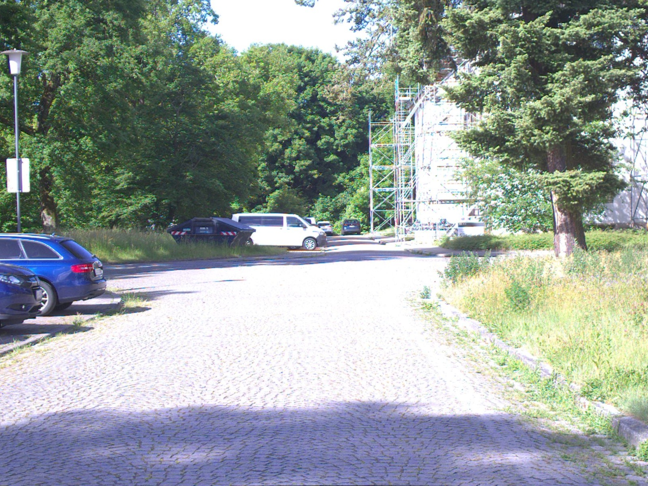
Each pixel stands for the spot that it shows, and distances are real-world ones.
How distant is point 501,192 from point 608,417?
52.0 m

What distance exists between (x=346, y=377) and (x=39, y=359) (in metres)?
4.64

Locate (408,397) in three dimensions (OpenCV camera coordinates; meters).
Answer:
(0.74, 1.34, 12.19)

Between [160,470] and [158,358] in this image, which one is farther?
[158,358]

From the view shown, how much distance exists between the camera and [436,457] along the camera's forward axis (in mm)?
8854

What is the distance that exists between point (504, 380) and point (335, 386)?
6.82 ft

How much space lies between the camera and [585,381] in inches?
490

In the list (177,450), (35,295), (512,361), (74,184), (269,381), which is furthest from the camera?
(74,184)

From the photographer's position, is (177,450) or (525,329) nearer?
(177,450)

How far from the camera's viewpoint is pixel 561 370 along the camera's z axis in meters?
13.6

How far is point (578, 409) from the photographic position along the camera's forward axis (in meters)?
11.7

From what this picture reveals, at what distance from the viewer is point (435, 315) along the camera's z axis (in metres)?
22.3

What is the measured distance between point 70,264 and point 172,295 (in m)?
5.01

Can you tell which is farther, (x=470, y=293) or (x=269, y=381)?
(x=470, y=293)

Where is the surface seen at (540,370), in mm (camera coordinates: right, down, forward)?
(2221, 1298, 14215)

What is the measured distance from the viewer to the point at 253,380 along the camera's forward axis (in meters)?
12.9

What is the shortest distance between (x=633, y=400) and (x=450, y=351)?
5.79 m

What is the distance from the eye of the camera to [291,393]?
12.0 metres

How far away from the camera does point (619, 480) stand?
836 centimetres

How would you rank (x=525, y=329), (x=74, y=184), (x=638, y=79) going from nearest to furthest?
(x=525, y=329), (x=638, y=79), (x=74, y=184)

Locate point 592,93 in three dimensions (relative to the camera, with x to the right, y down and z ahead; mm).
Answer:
(5985, -3320, 30900)

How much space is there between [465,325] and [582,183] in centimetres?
1121

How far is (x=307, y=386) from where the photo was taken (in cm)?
1264
